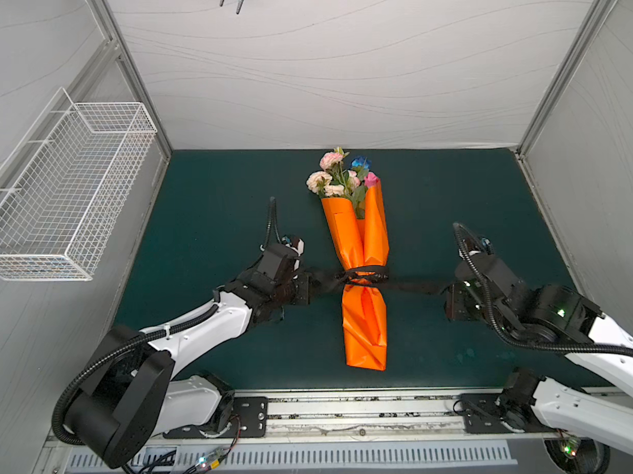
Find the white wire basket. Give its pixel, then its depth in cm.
(52, 210), 69.6 cm
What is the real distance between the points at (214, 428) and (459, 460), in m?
0.462
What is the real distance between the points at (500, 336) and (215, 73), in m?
0.923
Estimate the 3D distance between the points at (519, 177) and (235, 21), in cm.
95.9
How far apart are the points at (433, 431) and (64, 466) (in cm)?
70.5
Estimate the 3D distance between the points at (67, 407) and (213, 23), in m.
0.831
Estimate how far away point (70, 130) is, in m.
0.765
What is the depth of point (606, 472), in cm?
69.5
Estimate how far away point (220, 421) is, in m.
0.664
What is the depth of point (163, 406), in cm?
44.8
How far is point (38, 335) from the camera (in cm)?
70.9
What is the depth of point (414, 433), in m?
0.740
